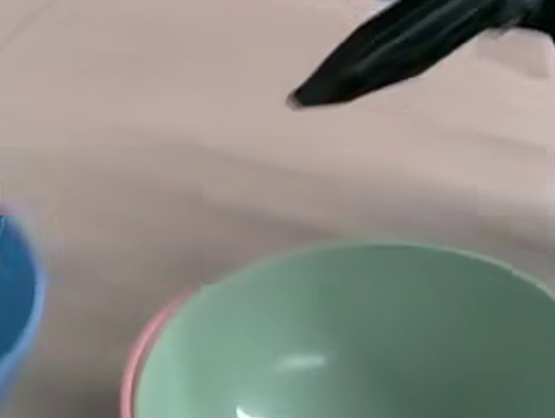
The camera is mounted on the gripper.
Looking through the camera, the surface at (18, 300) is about 11.1 inches away.
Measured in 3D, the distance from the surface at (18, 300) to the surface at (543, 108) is 16.9 inches.
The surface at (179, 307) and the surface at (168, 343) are 0.6 inches apart.
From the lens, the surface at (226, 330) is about 11.5 inches away.
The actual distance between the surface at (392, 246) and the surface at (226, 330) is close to 2.5 inches.
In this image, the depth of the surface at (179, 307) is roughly 11.1 inches.
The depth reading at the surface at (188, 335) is 11.0 inches.
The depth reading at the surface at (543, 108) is 23.6 inches.
